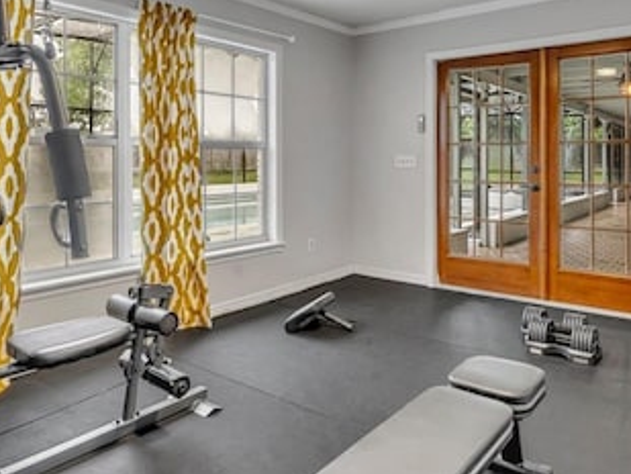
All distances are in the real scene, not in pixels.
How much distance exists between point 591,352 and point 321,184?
8.87ft

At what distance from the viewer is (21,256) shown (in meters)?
3.04

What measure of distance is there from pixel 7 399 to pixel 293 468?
1589mm

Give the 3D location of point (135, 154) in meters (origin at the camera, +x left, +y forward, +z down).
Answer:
(1.24, 3.69, -0.58)

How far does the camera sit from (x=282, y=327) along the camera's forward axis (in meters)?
3.96

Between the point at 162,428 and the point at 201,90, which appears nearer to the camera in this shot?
the point at 162,428

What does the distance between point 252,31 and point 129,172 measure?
154 cm

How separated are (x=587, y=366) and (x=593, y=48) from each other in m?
2.44

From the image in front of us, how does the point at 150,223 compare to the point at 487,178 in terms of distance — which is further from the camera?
the point at 487,178

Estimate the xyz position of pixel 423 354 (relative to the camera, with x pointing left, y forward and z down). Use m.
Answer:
(-0.66, 3.48, 0.69)

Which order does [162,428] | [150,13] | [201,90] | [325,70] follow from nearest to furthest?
1. [162,428]
2. [150,13]
3. [201,90]
4. [325,70]

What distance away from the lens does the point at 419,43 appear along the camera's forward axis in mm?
4942

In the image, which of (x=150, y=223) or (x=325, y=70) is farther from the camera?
(x=325, y=70)

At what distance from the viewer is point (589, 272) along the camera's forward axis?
4373 mm

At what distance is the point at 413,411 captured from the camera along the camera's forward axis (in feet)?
5.57

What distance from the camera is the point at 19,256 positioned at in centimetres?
293

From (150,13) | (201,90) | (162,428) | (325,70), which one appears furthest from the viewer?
(325,70)

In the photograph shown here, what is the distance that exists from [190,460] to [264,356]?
1142mm

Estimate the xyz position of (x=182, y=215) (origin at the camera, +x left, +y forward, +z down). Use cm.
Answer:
(91, 373, -17)

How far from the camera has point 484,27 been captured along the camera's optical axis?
179 inches

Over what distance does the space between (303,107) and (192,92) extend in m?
1.40

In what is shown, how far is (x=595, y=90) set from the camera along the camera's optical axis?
4.16 meters

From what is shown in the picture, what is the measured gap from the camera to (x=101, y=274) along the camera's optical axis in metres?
3.49
